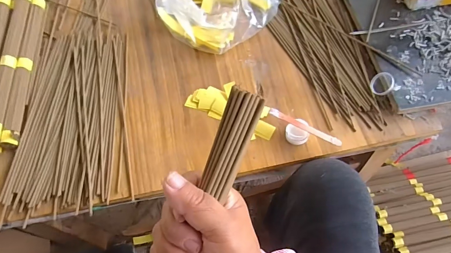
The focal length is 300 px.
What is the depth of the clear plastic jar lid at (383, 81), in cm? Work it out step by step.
Edges: (369, 85), (396, 85)
Real span ≈ 4.6 cm
Span in pixels = 396 - 369 = 27 px
Distance from the camera = focal length · real span / span in pixels = 300 · 4.6 / 27 = 51.1 cm
